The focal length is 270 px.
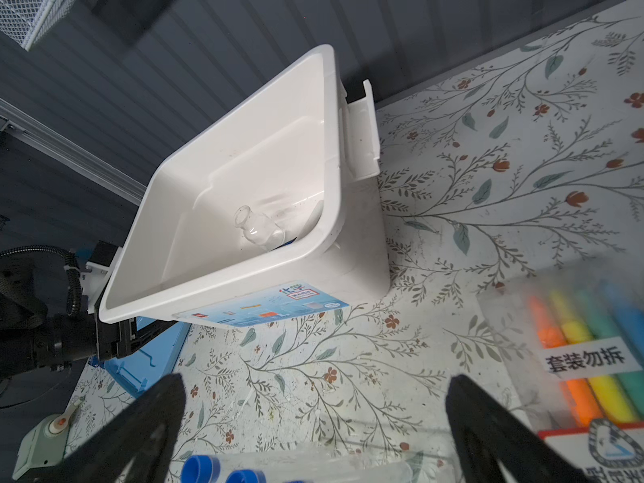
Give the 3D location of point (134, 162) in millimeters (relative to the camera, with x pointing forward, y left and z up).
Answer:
(742, 527, 208)

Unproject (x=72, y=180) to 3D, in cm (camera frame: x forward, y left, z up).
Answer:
(71.7, 68.1, 15.7)

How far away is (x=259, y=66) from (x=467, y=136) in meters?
0.35

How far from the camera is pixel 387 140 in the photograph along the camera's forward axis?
412mm

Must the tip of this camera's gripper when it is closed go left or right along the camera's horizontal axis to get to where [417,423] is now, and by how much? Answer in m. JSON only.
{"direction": "right", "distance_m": 0.089}

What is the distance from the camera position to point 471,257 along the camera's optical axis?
0.28 metres

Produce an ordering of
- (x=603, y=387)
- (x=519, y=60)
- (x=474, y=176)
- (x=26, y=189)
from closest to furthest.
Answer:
(x=603, y=387)
(x=474, y=176)
(x=519, y=60)
(x=26, y=189)

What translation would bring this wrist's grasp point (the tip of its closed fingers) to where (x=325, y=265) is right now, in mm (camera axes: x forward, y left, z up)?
(106, -5, 32)

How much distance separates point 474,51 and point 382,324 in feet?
1.32

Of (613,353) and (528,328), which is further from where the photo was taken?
(528,328)

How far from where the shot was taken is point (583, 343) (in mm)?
199

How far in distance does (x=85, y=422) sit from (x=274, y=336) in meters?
0.50

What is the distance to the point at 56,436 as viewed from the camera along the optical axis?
54.0cm

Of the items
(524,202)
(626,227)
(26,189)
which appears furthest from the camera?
(26,189)

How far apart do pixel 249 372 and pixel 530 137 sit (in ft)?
1.43

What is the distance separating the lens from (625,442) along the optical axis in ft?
0.57

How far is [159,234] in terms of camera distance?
0.39 meters

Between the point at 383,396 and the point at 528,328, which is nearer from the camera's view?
the point at 528,328

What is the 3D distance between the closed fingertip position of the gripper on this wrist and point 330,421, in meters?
0.23

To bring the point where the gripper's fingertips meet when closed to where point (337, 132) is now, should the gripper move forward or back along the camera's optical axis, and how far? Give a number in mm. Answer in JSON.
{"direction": "forward", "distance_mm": 105}

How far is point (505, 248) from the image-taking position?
0.27 meters

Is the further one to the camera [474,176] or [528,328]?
[474,176]

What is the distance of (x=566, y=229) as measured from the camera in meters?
0.25

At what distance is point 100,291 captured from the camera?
34.7 centimetres

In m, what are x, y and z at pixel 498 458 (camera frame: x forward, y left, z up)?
(0.076, -0.048, -0.055)

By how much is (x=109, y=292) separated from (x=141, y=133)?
0.48m

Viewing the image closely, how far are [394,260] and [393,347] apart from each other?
0.09 metres
